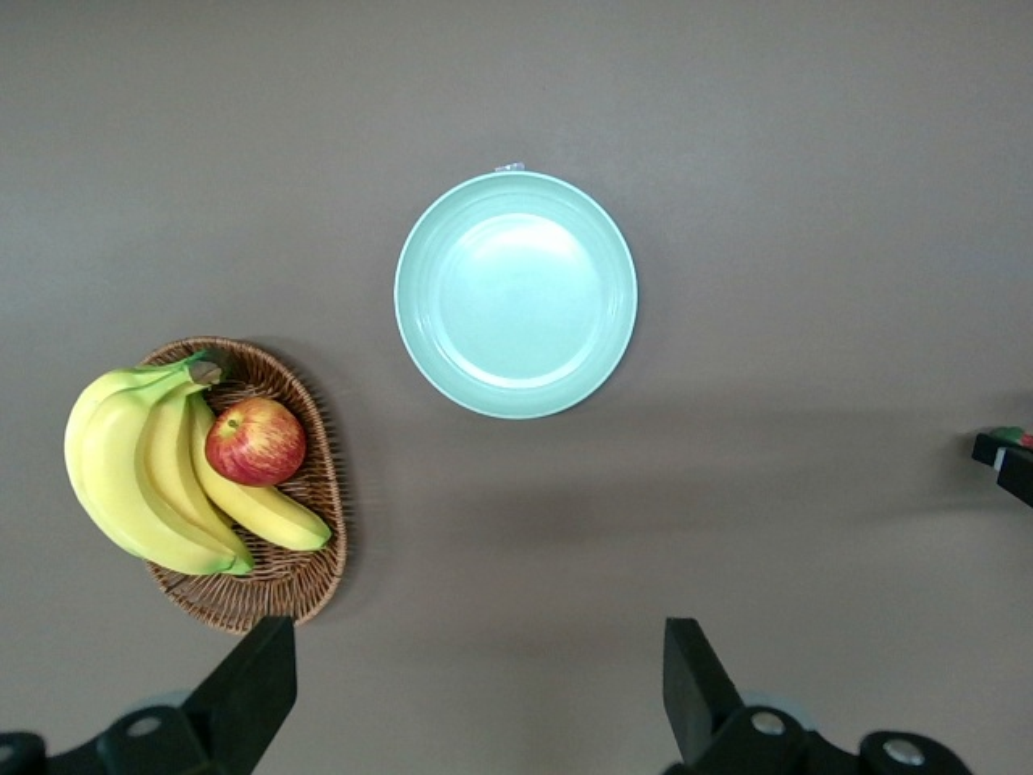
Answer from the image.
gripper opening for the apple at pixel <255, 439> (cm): 8
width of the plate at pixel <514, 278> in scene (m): 0.20
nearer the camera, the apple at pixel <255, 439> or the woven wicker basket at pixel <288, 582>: apple
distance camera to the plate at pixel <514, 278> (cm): 52
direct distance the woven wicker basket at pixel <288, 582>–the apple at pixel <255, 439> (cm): 16
